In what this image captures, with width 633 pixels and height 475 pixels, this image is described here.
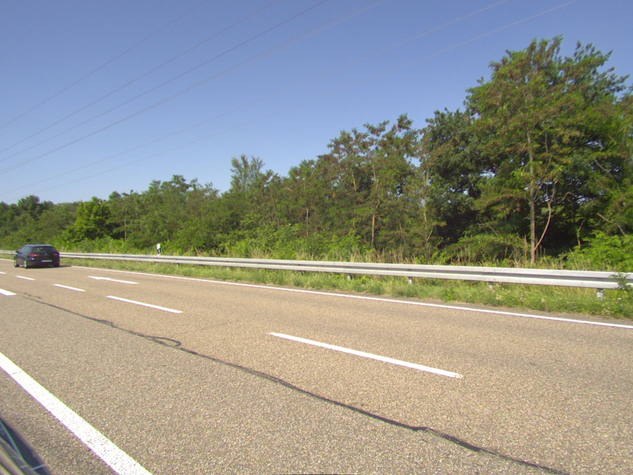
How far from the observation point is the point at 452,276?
30.2 ft

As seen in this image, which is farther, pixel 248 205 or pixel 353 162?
pixel 248 205

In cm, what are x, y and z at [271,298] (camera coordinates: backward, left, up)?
(-1009, 116, -151)

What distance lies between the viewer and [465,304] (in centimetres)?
843

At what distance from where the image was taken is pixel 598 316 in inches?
270

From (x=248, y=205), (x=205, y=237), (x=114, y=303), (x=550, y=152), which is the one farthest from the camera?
(x=248, y=205)

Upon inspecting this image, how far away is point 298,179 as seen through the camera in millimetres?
29892

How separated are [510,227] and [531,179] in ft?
15.0

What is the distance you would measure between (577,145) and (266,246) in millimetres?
15697

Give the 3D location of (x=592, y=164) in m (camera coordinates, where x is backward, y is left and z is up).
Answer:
(-17.94, -12.61, 3.22)

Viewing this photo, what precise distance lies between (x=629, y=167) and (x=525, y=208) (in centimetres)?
487

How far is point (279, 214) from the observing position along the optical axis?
25.4 m

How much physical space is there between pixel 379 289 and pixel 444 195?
487 inches

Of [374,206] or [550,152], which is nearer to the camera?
[550,152]

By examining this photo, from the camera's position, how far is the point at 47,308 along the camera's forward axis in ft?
29.4

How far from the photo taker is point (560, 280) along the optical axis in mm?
7697

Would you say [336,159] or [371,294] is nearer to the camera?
[371,294]

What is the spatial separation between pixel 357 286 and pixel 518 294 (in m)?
4.02

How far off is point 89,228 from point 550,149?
42.6 meters

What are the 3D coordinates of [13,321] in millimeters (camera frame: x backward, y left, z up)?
(-7606, 5804, -1566)

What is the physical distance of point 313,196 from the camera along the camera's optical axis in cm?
2634

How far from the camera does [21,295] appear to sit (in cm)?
1152

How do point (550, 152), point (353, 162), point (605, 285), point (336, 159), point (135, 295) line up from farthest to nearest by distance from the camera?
point (336, 159)
point (353, 162)
point (550, 152)
point (135, 295)
point (605, 285)
